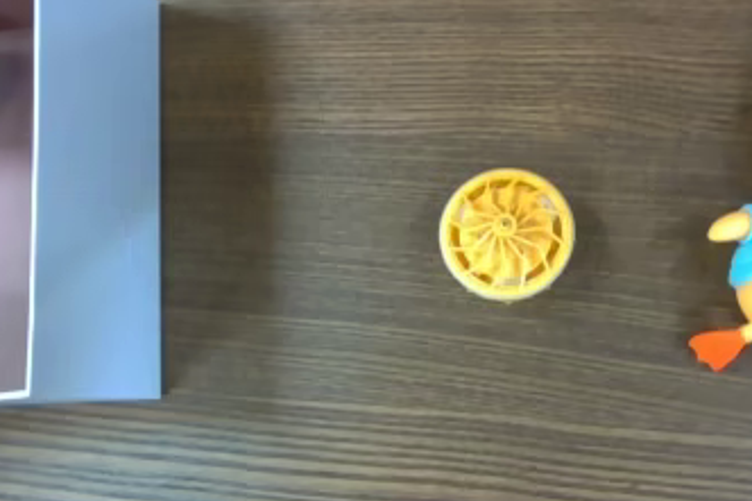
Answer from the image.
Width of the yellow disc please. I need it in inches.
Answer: 2.0 inches
